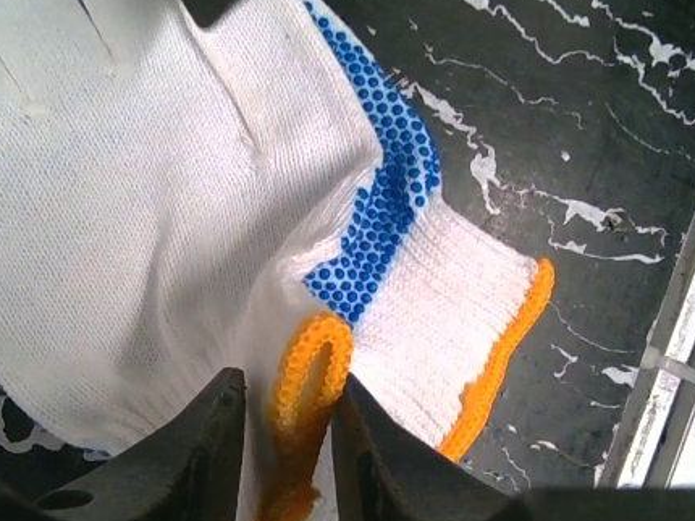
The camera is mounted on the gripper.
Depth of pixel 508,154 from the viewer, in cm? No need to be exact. It's about 22cm away.
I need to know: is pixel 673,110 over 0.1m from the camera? yes
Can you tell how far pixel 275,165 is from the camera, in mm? It's 187mm away.
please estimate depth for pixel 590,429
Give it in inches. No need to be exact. It's 9in away.
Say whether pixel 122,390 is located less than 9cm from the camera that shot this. no
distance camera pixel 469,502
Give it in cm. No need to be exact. Its depth is about 7cm.
